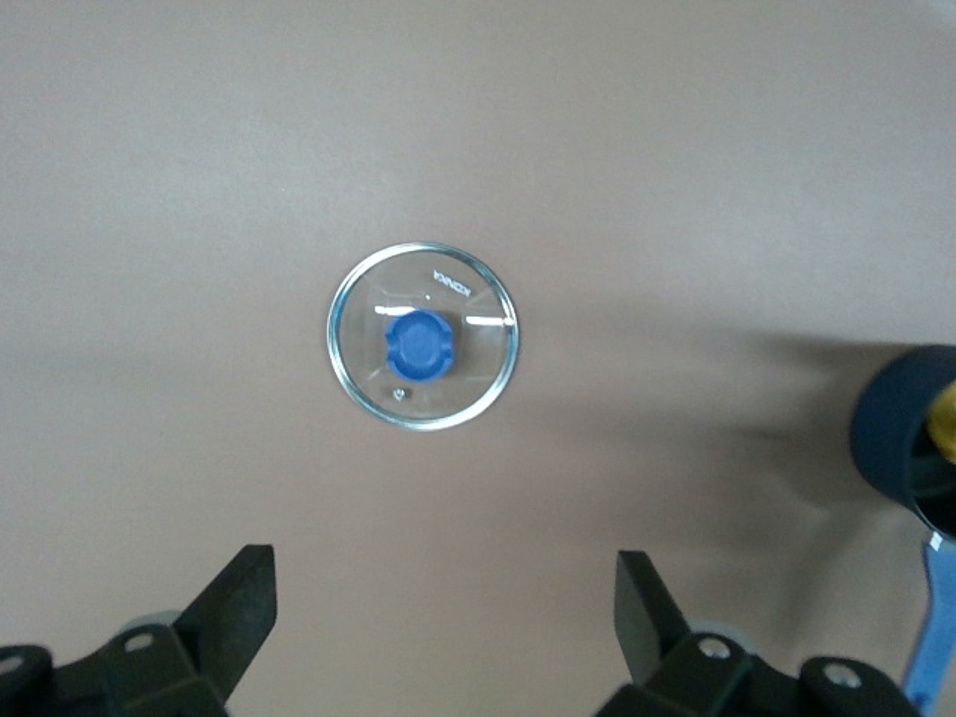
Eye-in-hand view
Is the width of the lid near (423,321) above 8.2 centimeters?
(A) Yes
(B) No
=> (A) Yes
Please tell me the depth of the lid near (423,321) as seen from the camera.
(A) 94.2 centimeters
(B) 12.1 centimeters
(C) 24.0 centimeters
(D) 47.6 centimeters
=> (D) 47.6 centimeters
